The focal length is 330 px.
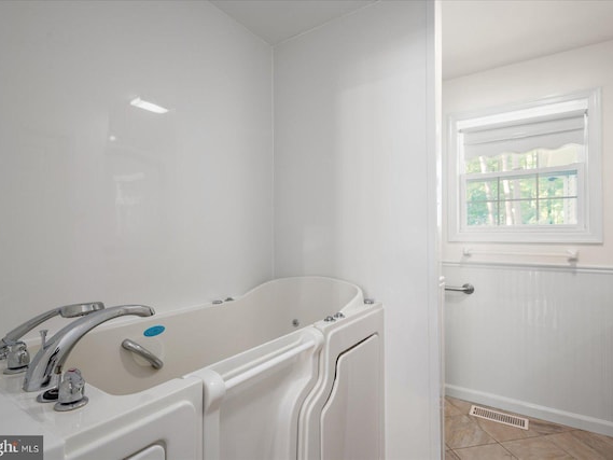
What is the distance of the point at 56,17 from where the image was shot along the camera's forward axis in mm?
1150

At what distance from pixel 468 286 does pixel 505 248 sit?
1.20 feet

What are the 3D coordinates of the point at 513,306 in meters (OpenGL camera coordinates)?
(1.39, -0.51, -2.15)

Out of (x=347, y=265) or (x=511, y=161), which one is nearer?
(x=347, y=265)

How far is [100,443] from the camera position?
542mm

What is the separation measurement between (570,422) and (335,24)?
8.97ft

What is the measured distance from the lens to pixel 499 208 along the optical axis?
2.33 m

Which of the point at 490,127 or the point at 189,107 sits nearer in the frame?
the point at 189,107

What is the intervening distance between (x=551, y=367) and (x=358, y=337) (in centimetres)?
157

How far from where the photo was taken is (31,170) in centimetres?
109

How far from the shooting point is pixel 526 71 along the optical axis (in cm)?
220

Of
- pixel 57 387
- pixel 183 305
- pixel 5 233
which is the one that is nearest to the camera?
pixel 57 387

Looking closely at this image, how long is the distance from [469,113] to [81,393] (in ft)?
8.78

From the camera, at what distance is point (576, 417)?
6.37ft

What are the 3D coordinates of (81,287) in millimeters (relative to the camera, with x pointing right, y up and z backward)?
(-817, -207, -1204)

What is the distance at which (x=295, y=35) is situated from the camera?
1951 millimetres

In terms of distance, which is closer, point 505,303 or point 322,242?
point 322,242

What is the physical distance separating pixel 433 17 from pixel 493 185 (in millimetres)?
1363

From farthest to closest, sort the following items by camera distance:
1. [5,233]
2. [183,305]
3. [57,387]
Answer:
[183,305]
[5,233]
[57,387]

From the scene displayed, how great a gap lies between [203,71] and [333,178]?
33.6 inches

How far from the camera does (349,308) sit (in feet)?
4.80

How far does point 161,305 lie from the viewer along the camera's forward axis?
4.76 feet

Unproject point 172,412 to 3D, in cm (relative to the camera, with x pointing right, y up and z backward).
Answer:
(-26, -36, -65)
